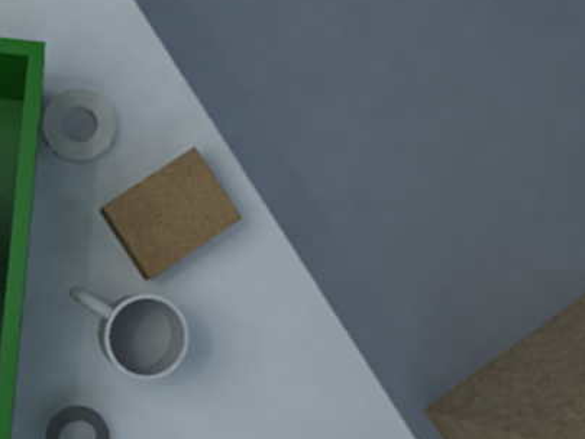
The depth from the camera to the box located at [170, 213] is 32.6 inches.
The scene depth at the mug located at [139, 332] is 33.7 inches.
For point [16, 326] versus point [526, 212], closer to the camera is point [16, 326].
